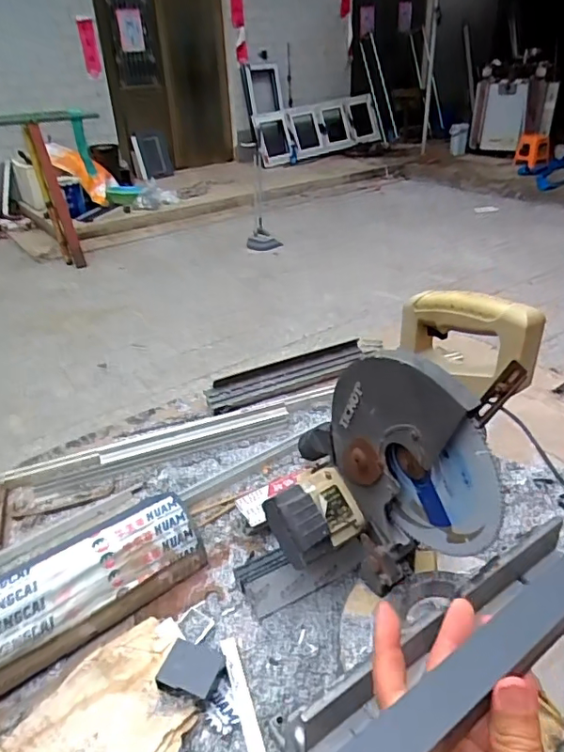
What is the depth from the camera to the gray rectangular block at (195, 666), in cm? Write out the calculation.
Edge pixels: (204, 644), (179, 693)
Physical size parallel to the image plane ≈ 7.6 cm
Apparent size = √((204 − 179)² + (693 − 644)²) = 55 px
Focal length ≈ 540 px
Distance from the camera = focal length × physical size / apparent size = 540 × 7.6 / 55 = 74.6 cm
